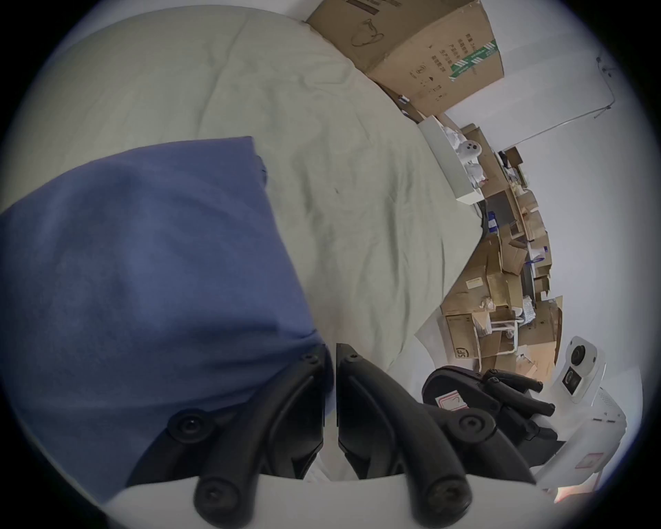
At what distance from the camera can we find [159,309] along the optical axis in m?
0.082

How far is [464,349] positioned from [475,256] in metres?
0.692

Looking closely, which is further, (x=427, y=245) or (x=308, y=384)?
(x=427, y=245)

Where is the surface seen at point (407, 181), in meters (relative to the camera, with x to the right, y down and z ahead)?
(0.125, -0.138, 0.287)

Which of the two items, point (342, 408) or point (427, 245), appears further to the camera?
point (427, 245)

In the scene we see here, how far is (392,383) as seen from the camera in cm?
6.6

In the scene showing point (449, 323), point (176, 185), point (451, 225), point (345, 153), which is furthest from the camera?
point (449, 323)

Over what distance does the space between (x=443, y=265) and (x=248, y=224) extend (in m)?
0.297

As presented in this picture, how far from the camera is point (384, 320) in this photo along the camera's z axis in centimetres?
18.4

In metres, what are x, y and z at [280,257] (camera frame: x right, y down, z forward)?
(-0.036, -0.006, 0.137)

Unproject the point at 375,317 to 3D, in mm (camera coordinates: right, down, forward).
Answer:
(42, 49, 177)

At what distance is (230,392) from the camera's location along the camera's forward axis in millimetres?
95

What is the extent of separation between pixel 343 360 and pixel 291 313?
0.187 feet

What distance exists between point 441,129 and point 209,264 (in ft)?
2.184

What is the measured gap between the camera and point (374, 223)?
207 millimetres

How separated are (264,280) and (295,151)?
12.9 centimetres

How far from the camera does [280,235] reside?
0.139m

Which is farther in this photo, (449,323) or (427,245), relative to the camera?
(449,323)

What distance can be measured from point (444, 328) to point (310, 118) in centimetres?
139.1

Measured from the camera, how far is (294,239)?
0.147 meters

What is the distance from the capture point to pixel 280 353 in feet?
0.392

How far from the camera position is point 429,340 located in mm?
997

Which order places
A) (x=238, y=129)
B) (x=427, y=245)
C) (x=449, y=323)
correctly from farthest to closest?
(x=449, y=323) > (x=427, y=245) > (x=238, y=129)
